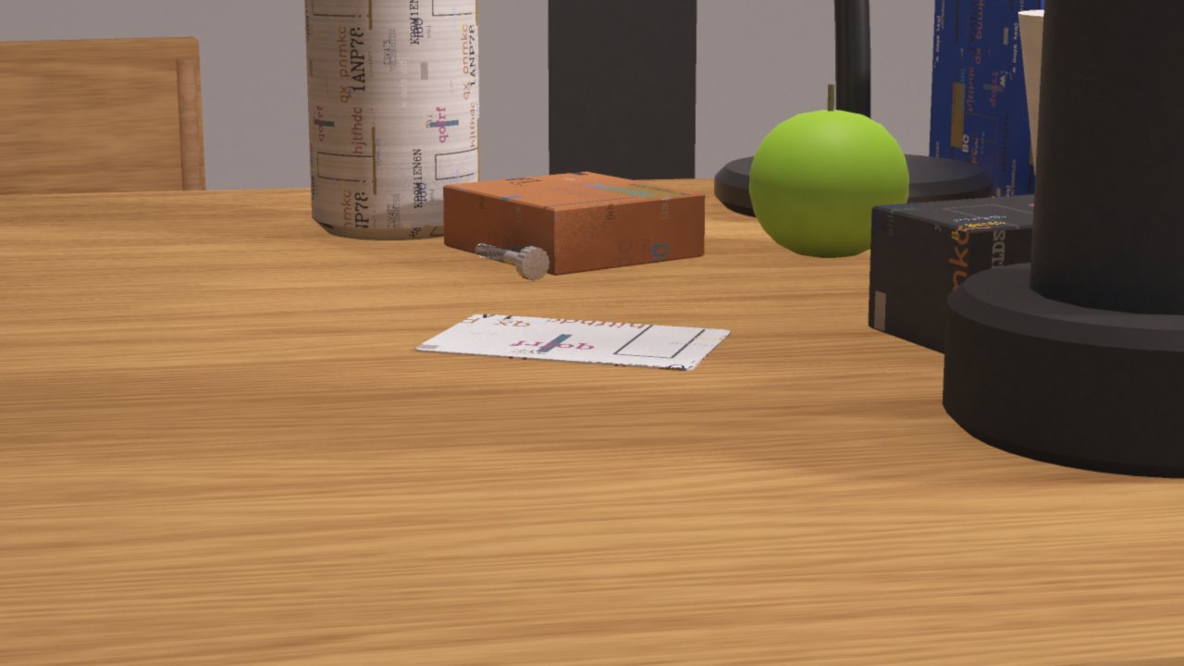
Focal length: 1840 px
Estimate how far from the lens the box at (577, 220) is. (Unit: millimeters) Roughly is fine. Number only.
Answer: 671
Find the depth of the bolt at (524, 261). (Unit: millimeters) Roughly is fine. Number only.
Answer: 657
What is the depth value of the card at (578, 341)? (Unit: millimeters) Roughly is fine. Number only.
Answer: 560
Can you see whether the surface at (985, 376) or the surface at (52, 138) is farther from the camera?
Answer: surface at (52, 138)
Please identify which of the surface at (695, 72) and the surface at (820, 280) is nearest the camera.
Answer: surface at (820, 280)
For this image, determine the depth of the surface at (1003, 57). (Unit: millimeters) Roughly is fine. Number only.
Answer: 849
